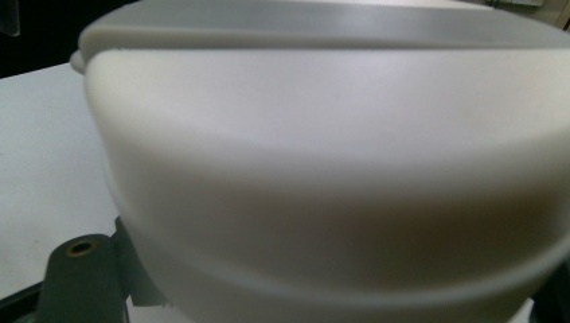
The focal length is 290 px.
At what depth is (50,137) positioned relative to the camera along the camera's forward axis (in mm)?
227

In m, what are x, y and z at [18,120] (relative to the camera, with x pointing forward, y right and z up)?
(0.248, -0.228, 0.035)

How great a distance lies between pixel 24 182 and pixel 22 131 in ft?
0.24

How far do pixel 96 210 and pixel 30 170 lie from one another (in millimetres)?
71

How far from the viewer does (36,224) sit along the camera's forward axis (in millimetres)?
164

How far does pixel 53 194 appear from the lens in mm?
181

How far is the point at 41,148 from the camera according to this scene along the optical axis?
8.55 inches

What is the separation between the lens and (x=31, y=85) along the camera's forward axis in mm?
303

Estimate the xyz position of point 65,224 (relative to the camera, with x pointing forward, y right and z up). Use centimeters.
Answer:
(16.4, -12.4, -3.6)

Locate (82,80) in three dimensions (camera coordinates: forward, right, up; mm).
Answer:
(317, -221, 89)

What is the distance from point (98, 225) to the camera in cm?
16.5

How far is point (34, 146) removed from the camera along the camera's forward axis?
0.22m

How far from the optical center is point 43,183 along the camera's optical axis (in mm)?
188

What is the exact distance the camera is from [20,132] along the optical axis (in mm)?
234

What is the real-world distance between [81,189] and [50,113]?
4.75 inches
